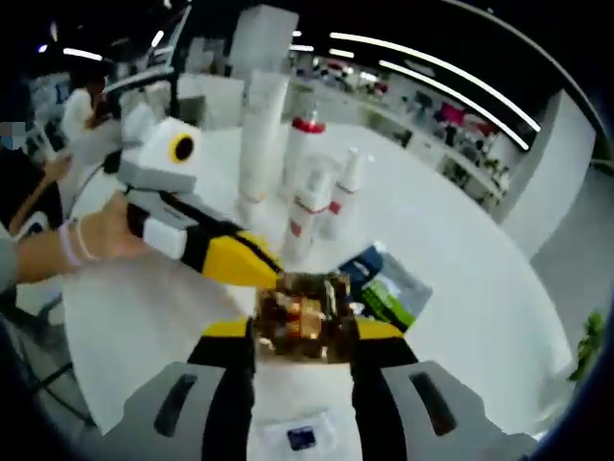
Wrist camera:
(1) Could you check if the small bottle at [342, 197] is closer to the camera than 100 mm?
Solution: No.
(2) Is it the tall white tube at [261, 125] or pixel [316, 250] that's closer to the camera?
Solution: The tall white tube at [261, 125].
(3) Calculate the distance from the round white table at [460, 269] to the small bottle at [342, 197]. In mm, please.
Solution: 296 mm.
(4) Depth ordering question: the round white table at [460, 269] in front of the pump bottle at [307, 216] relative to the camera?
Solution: No.
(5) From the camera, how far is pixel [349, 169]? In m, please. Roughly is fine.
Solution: 0.22 m.
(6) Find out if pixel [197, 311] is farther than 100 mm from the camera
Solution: Yes.
